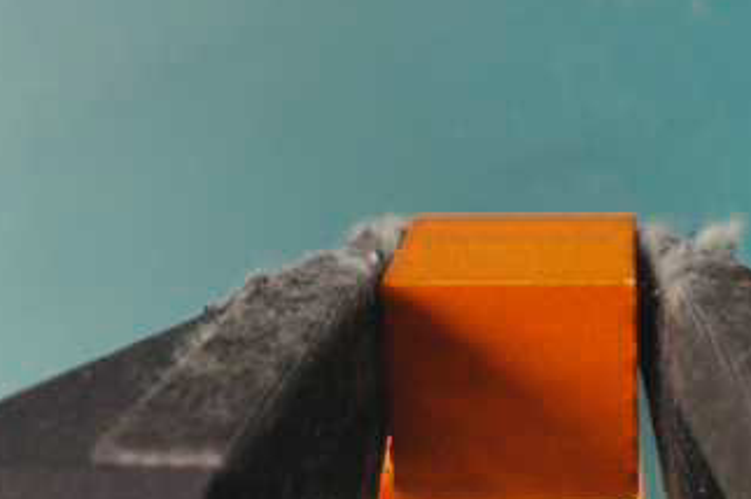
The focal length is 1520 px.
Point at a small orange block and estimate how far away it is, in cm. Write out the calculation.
Location: (509, 308)
Endpoints: (388, 362), (636, 360)
Apparent span = √((636 − 388)² + (362 − 360)²) = 248 px
Actual span ≈ 2.4 cm
Distance = focal length × actual span / apparent span = 1520 × 2.4 / 248 = 14.7 cm
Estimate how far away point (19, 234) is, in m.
0.327
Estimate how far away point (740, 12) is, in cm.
34.5
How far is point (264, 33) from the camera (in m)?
0.343
